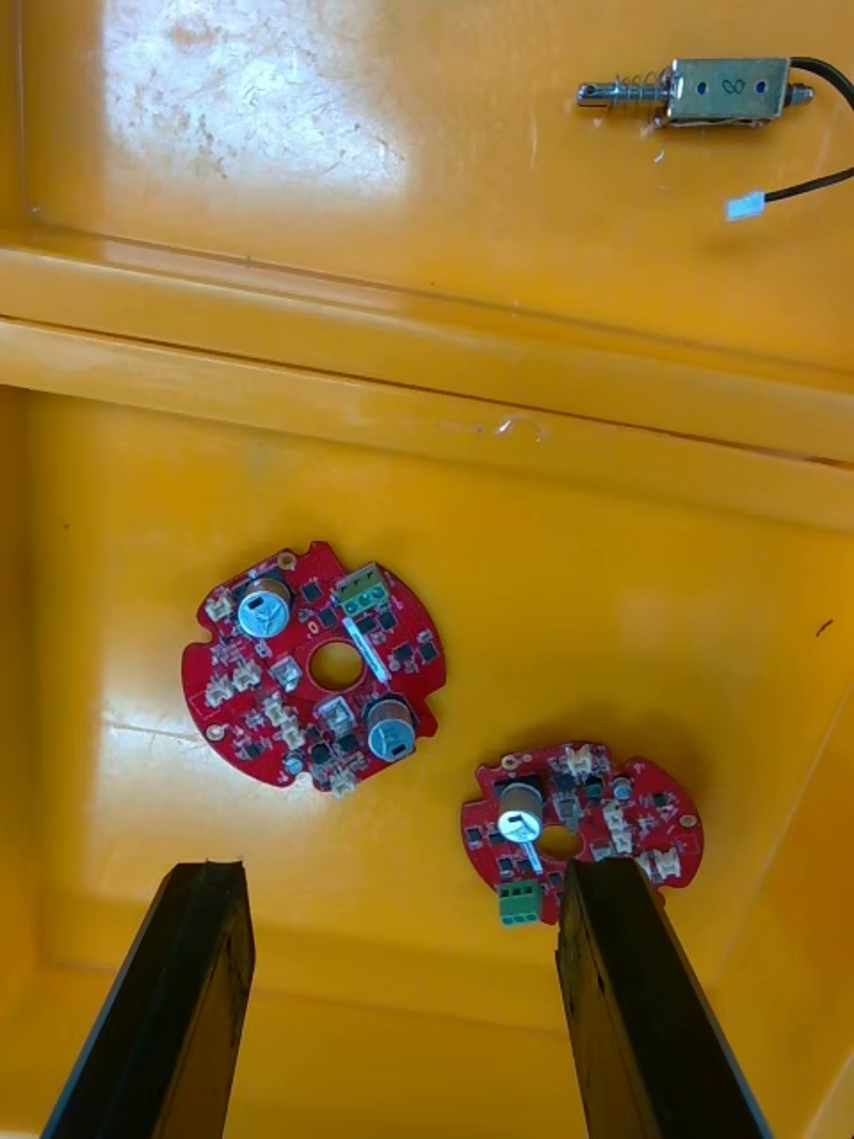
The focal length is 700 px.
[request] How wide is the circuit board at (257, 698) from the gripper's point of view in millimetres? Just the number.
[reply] 91
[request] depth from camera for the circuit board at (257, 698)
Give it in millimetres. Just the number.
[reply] 248
